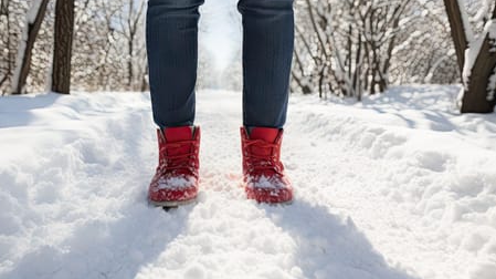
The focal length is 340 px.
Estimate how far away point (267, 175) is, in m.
0.77
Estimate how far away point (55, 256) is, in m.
0.52
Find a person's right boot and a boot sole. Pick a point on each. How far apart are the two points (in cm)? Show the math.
Person's right boot: at (176, 167), depth ≈ 75.8 cm
Boot sole: at (171, 203), depth ≈ 68.7 cm
Gap across the image ≈ 6.5 cm
Depth gap = 75.8 - 68.7 = 7.1 cm
Total distance = sqrt(gap across the image^2 + depth gap^2) = sqrt(6.5^2 + 7.1^2) = 9.6 cm
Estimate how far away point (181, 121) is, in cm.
78.4
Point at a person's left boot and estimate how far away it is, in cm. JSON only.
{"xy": [264, 166], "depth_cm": 77.7}
